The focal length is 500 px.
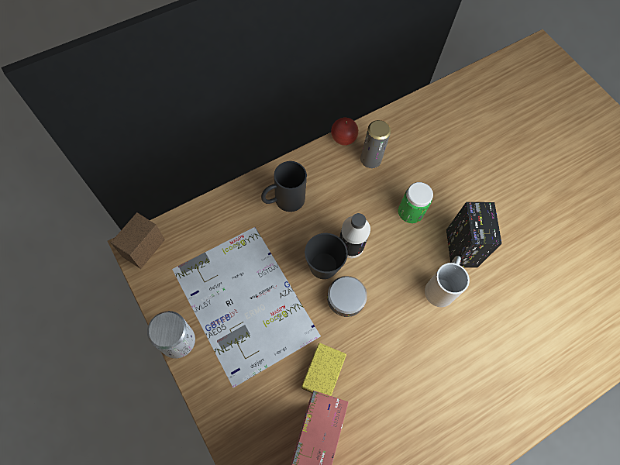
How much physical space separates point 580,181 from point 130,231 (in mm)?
1087

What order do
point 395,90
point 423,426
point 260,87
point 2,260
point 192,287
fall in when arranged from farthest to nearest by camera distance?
point 395,90 → point 2,260 → point 260,87 → point 192,287 → point 423,426

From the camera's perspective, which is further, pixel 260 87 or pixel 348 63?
pixel 348 63

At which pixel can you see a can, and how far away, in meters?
(346,296), 1.075 meters

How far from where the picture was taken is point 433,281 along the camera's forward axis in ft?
3.459

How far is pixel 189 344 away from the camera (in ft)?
3.321

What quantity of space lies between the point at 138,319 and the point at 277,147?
0.780m

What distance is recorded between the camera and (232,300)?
109.7 cm

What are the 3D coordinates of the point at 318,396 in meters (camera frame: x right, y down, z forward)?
(0.013, 0.270, 0.823)

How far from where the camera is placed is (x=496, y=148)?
1.287 m

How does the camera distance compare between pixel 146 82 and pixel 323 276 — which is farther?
pixel 146 82

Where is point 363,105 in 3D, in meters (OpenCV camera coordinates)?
(0.210, -0.493, 1.948)

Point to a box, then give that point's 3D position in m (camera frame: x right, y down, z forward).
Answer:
(473,233), at (0.336, 0.002, 1.025)

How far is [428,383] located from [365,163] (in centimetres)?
53.2

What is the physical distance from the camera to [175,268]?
3.677 feet

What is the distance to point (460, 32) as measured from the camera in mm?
2284

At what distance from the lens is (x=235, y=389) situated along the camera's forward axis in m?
1.022

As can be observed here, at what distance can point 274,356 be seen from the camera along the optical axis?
105.2 cm

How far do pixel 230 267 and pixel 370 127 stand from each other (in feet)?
1.469

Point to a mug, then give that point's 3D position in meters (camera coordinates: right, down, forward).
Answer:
(288, 179), at (-0.051, -0.126, 1.186)
